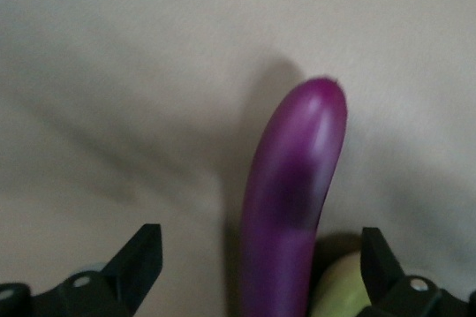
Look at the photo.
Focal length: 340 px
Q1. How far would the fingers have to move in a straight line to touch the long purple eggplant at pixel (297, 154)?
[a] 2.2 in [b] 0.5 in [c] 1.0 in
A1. [a] 2.2 in

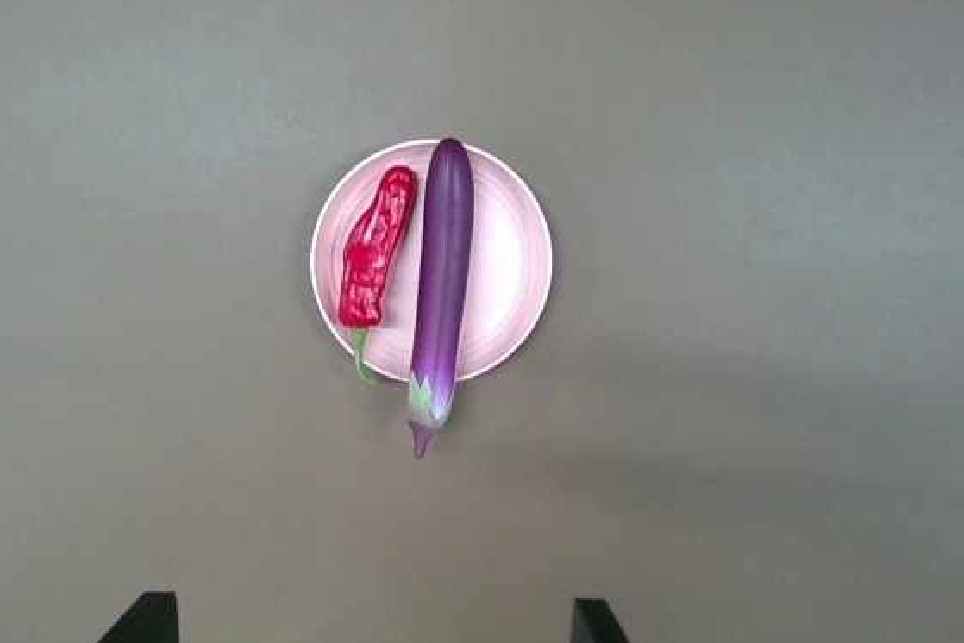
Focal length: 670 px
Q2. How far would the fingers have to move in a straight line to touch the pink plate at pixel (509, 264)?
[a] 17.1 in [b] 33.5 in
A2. [a] 17.1 in

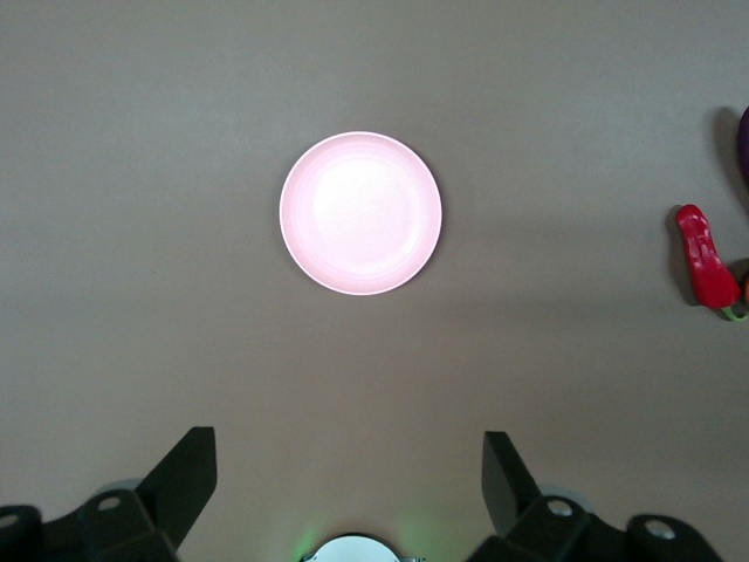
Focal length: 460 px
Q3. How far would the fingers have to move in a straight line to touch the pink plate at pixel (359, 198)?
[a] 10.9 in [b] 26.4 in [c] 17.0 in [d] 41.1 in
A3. [c] 17.0 in

